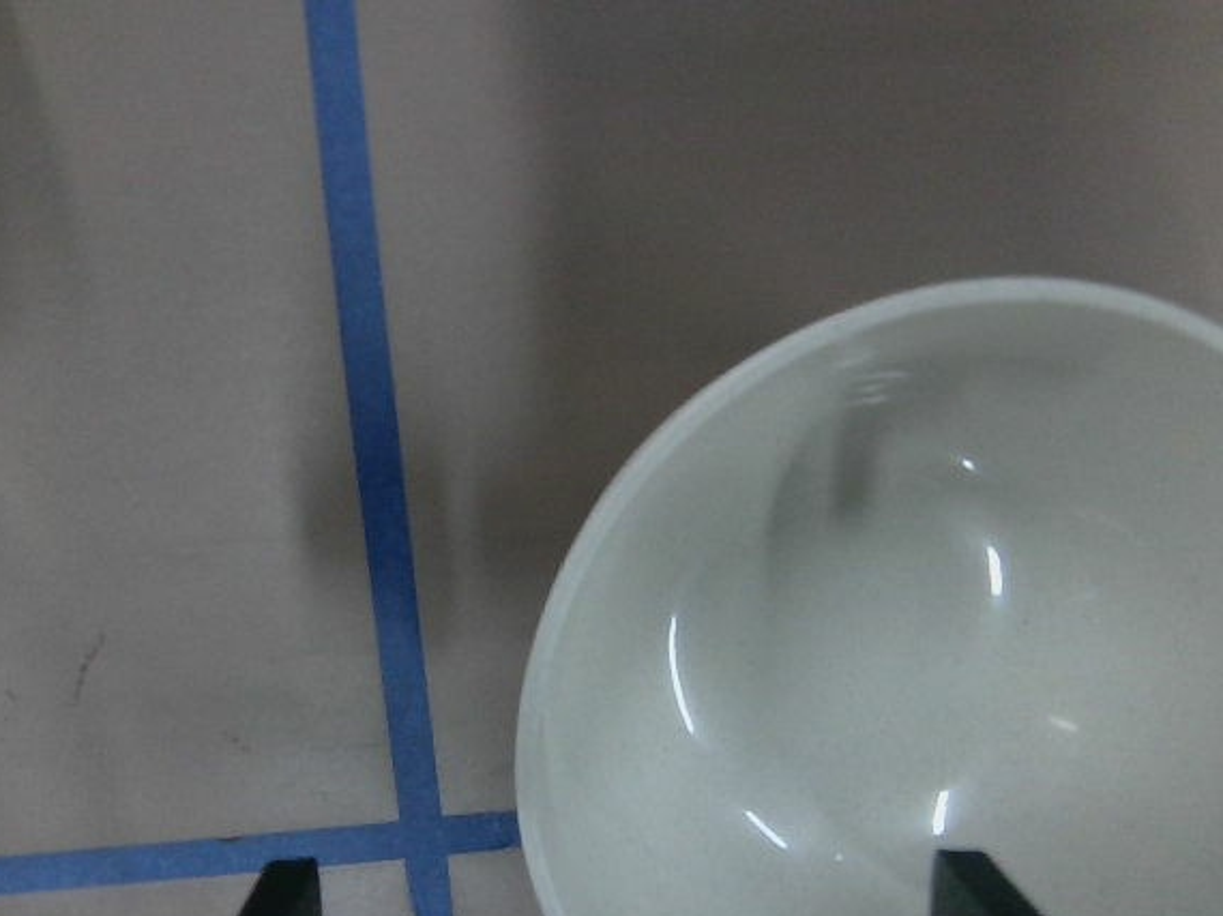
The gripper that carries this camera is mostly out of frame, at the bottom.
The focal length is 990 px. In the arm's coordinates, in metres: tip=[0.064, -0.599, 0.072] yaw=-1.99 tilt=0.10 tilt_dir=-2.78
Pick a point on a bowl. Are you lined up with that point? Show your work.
Bowl: at (887, 612)
Going straight down, the gripper lands at: (576, 710)
Gap right in the picture ≈ 0.070 m
Gap up in the picture ≈ 0.022 m
Picture right, in the arm's axes = (cos(yaw), sin(yaw)) = (cos(-1.99), sin(-1.99)) = (-0.407, -0.913)
Picture up, in the arm's axes = (-sin(yaw), cos(yaw)) = (0.913, -0.407)
Move = gap right × picture right + gap up × picture up = 0.070 × (-0.407, -0.913) + 0.022 × (0.913, -0.407) = (-0.008, -0.073) m
Target = tip + move = (0.064, -0.599) + (-0.008, -0.073) = (0.056, -0.672) m
Length of the move = √((-0.008)² + (-0.073)²) = 0.073 m
Lined up (within 0.02 m)? 0.073 ≥ 0.02, so no
